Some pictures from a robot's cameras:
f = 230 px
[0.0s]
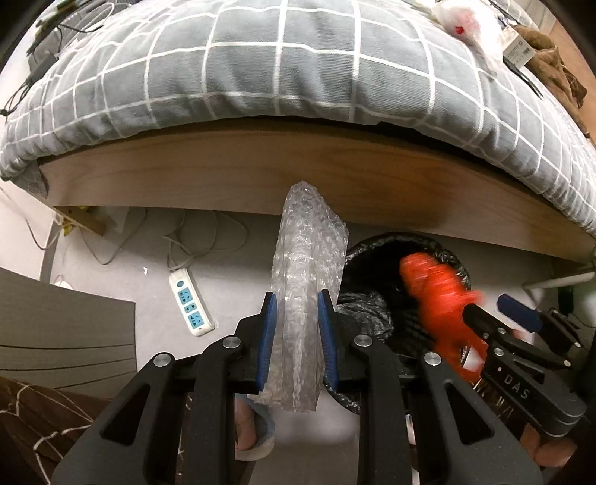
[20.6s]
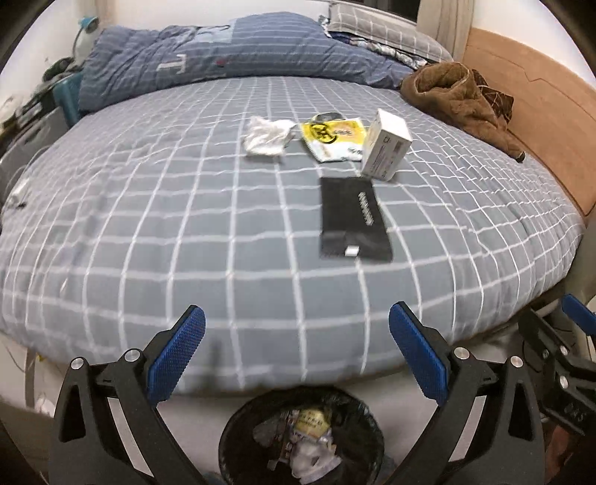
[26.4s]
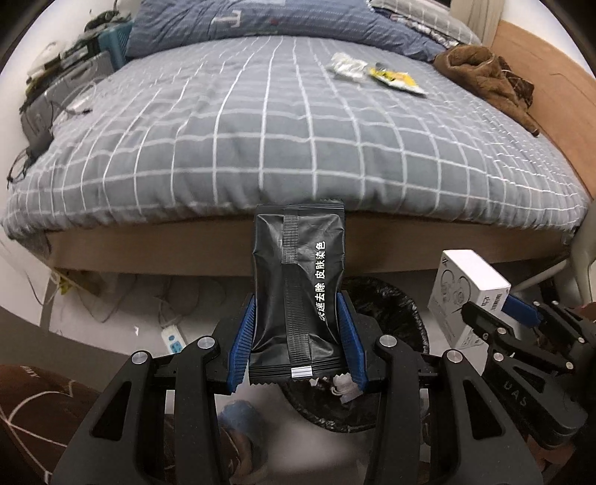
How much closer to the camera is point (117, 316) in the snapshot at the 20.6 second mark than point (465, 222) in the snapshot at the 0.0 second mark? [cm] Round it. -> 13 cm
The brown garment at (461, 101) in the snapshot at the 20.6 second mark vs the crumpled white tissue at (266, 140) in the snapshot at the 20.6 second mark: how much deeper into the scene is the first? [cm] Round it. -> Roughly 20 cm
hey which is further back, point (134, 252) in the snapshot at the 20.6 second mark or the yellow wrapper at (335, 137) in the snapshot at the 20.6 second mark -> The yellow wrapper at (335, 137) in the snapshot at the 20.6 second mark
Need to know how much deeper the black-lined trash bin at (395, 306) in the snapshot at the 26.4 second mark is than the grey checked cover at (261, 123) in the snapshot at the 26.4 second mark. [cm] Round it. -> Roughly 19 cm
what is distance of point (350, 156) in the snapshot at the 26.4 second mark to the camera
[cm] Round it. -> Roughly 21 cm
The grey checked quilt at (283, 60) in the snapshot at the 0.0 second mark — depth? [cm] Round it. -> Roughly 10 cm
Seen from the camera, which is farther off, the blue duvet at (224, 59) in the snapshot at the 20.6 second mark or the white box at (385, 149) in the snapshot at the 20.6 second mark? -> The blue duvet
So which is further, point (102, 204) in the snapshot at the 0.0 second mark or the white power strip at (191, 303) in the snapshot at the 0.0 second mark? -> The white power strip at (191, 303) in the snapshot at the 0.0 second mark
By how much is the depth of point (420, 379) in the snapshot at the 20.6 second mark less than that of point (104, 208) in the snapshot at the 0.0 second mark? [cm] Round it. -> 54 cm
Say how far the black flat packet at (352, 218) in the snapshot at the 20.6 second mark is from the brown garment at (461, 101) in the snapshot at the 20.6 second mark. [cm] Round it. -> Roughly 69 cm
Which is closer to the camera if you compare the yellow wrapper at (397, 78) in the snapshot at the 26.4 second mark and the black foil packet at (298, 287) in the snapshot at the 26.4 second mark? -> The black foil packet
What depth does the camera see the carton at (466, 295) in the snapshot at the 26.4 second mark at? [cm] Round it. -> Roughly 14 cm
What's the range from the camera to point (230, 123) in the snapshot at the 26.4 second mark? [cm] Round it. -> Roughly 21 cm
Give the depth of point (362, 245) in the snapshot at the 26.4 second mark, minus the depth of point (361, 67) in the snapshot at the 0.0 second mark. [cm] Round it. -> 23 cm
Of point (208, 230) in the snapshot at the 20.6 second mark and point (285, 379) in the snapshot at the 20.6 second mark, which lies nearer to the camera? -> Point (285, 379) in the snapshot at the 20.6 second mark
